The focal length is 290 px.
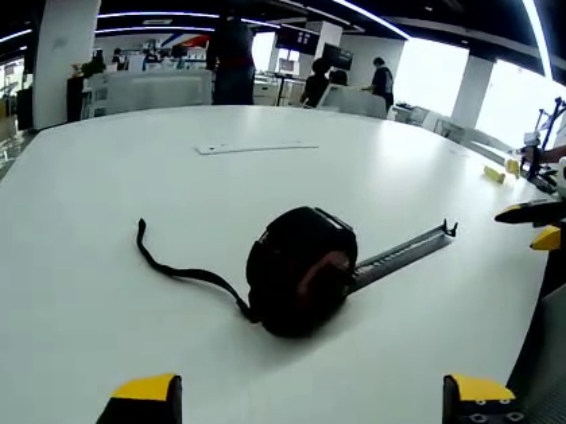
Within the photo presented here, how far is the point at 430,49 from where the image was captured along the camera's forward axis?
197.33 inches

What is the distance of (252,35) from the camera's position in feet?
8.894

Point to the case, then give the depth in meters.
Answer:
(301,269), 0.177 meters

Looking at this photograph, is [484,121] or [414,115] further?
[414,115]

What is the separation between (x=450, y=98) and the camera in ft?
16.097

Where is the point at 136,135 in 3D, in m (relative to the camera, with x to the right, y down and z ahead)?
(-0.370, -0.200, 0.629)

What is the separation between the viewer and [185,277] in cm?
24.0

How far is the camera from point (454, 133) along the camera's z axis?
4.763 meters

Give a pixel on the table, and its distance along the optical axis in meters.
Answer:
(206,205), 0.359 meters

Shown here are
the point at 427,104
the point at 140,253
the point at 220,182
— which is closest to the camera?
the point at 140,253

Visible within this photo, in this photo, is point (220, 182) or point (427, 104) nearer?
point (220, 182)

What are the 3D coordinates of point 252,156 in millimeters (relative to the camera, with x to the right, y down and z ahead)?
(-61, -109, 553)

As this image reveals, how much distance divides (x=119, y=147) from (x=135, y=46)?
6.245 meters

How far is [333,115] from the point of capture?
4.321 ft

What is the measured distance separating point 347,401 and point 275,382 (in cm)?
5.0

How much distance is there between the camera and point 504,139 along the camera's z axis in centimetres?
405.8

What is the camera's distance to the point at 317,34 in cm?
341.5

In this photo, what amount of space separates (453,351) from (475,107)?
6075 mm

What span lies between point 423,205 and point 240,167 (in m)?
0.339
